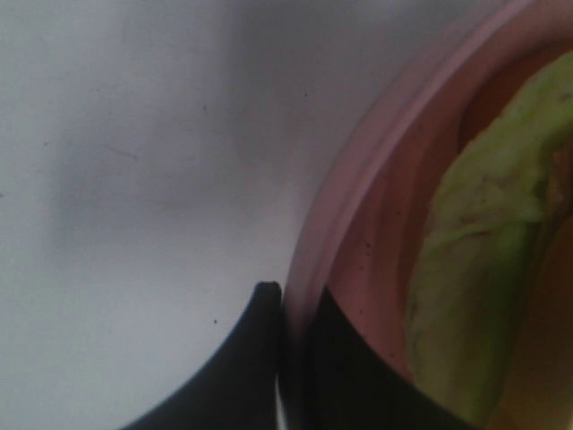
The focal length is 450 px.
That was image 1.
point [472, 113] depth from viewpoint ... 11.6 centimeters
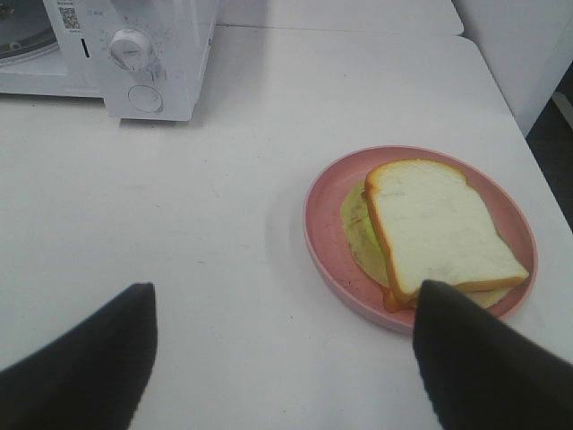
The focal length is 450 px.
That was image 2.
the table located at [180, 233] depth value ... 42.9 centimeters
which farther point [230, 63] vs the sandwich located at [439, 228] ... point [230, 63]
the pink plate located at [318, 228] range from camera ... 43.0 centimeters
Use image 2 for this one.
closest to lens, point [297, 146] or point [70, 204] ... point [70, 204]
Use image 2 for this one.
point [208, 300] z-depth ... 38.5 centimeters
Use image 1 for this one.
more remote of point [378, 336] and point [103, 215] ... point [103, 215]
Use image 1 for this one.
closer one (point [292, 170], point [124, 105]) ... point [124, 105]
